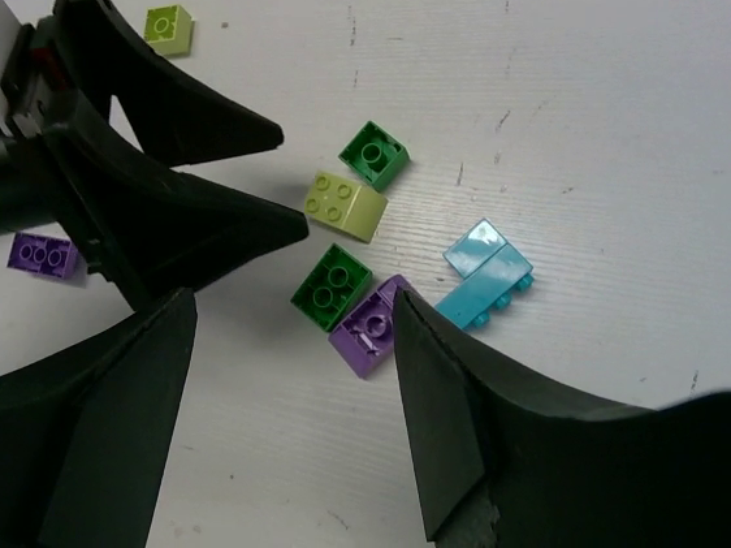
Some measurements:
> In a copy of this image mirrored top-to-bottom, is the small purple brick near (35,254) to the left or right of the lime green brick near (347,206)?
A) right
B) left
B) left
> Passing an item from the spot of the small purple brick near (35,254) to the spot of the lime green brick near (347,206), which image direction does it move: left or right?
A) right
B) left
A) right
